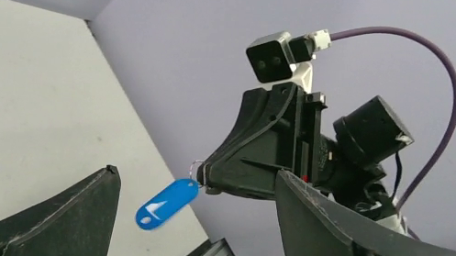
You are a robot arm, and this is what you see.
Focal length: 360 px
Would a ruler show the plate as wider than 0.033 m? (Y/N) I can't see the plate here.
